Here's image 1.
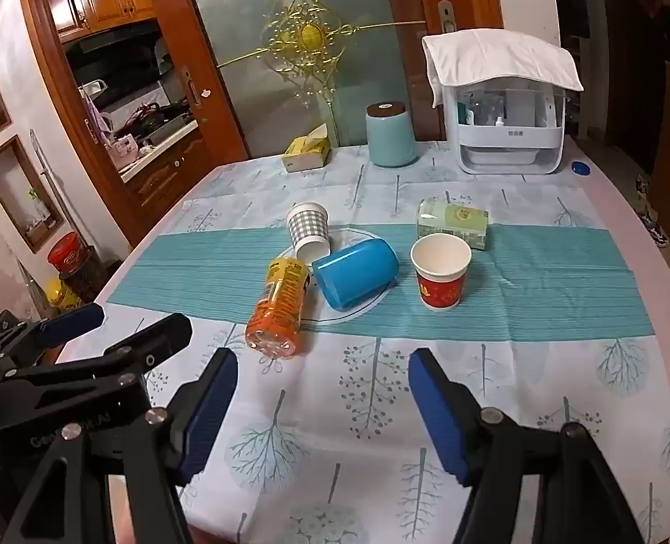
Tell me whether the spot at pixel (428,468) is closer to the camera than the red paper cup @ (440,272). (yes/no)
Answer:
yes
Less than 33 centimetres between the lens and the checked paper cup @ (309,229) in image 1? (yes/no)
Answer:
no
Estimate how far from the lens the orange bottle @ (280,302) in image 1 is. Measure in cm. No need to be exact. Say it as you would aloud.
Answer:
thirty-seven centimetres
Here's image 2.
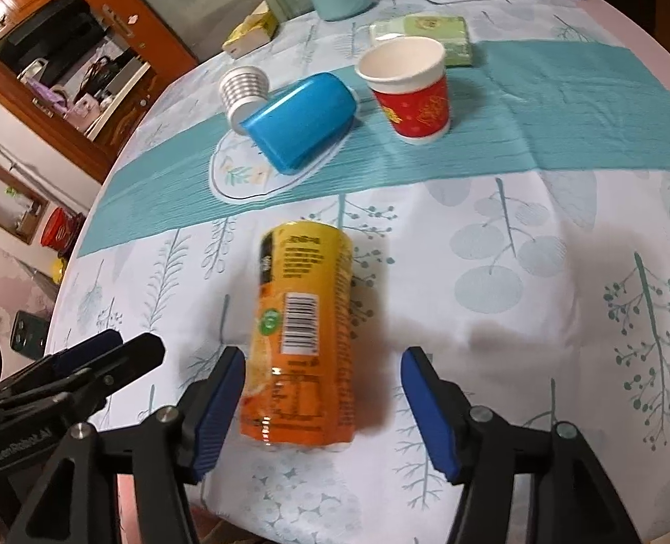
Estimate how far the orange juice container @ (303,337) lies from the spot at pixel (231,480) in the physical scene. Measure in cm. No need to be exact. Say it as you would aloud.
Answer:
fourteen centimetres
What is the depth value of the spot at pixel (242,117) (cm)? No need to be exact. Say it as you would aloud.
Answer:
thirty-two centimetres
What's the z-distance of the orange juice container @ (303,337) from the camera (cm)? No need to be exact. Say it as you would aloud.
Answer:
fifteen centimetres
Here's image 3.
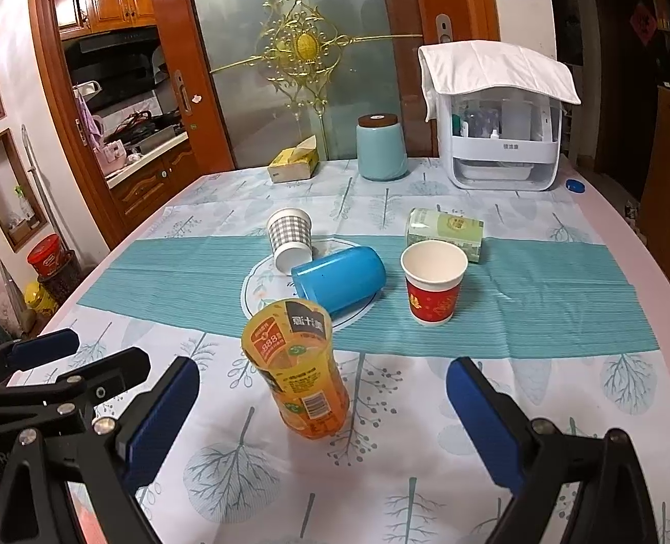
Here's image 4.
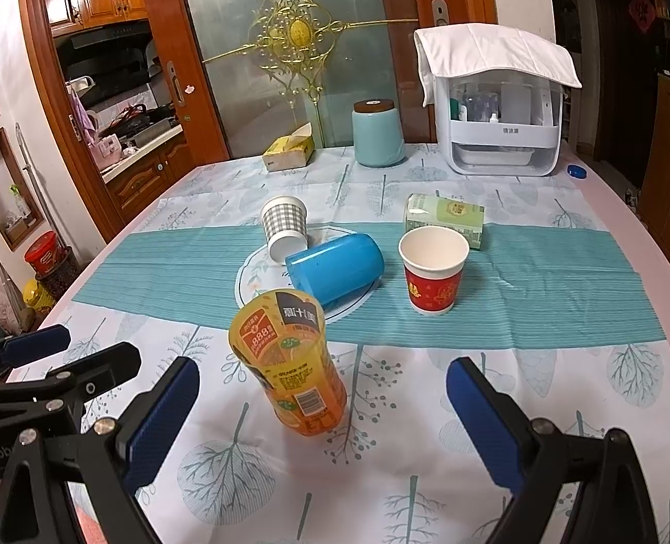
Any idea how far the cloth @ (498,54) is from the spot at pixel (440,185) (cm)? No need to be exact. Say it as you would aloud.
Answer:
twenty-seven centimetres
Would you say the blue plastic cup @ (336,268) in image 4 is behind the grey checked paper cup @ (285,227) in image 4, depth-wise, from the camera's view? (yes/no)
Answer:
no
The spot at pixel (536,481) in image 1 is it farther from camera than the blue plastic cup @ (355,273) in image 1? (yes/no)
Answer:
no
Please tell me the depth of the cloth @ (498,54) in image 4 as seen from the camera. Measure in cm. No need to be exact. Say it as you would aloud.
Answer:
thirty-eight centimetres
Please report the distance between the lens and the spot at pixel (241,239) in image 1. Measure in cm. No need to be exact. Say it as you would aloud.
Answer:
fifty-nine centimetres
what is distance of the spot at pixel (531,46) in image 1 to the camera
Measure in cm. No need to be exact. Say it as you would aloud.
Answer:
thirty-eight centimetres
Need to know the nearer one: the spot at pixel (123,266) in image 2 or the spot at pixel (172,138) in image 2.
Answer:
the spot at pixel (123,266) in image 2
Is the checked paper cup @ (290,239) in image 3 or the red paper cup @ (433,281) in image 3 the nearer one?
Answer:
the red paper cup
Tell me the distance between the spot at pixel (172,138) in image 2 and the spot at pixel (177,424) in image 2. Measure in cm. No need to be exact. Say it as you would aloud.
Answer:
fifty-six centimetres
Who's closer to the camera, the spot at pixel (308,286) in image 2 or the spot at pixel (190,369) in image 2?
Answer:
the spot at pixel (308,286) in image 2
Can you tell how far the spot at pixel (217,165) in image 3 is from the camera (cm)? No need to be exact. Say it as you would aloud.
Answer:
ninety-two centimetres
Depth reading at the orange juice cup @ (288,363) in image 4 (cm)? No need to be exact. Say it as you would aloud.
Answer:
seventeen centimetres
